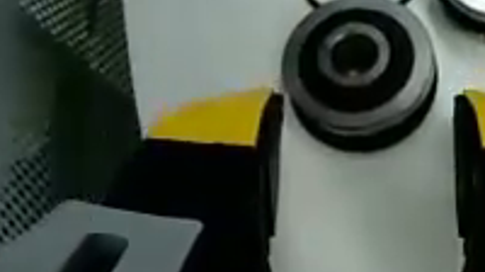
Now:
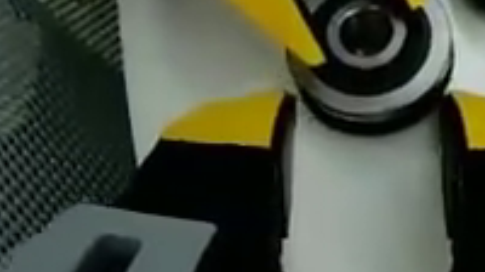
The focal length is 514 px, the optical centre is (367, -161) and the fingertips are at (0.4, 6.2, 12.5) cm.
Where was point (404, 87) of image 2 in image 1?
[390, 103]
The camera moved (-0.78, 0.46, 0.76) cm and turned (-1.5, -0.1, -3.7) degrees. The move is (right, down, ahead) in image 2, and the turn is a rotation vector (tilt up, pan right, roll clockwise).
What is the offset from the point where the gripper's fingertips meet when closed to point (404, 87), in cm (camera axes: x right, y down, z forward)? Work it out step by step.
Same point in image 1: (390, 103)
Lens distortion: too large to triangulate
Depth ≈ 11.3 cm
Right of the camera ≈ 0.9 cm
Down from the camera ≈ 5.9 cm
From the fingertips = (right, down, depth) - fingertips = (0.9, 5.9, 11.3) - (0.4, 6.2, 12.5) = (0.5, -0.3, -1.2) cm
If I closed now, would that point be between the fingertips? yes
